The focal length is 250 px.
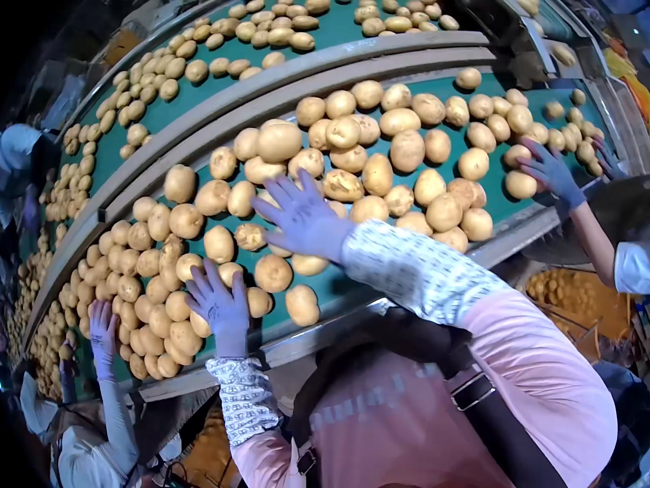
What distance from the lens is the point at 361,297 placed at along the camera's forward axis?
1.492ft

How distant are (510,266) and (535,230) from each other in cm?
96.9

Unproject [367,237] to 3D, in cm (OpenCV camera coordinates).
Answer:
(5.6, -0.9, 32.1)

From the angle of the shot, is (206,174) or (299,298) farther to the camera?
(206,174)

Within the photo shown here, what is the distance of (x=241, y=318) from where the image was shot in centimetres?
37.8

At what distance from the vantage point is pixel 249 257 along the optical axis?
477 millimetres

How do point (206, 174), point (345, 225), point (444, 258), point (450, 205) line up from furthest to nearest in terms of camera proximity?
point (206, 174), point (450, 205), point (345, 225), point (444, 258)

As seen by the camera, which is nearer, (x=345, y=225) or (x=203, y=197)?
(x=345, y=225)

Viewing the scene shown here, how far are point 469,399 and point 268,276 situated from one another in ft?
1.152

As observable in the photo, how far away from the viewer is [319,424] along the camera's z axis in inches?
8.44

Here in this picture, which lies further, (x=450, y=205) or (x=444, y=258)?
(x=450, y=205)

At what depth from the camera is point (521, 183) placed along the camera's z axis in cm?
38.9

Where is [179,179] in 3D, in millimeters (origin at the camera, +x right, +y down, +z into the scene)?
(-296, -130, 427)

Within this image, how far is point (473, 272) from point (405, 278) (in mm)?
80

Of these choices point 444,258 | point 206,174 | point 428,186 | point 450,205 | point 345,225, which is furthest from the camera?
point 206,174

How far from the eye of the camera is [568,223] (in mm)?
455

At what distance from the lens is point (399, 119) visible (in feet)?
1.392

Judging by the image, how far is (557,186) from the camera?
1.140ft

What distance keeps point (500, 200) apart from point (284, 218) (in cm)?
46.1

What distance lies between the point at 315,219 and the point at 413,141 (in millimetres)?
228

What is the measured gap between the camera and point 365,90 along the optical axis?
1.391 feet

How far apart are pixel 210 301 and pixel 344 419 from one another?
0.291 metres

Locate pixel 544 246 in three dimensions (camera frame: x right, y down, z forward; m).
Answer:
(0.729, -0.002, 0.598)
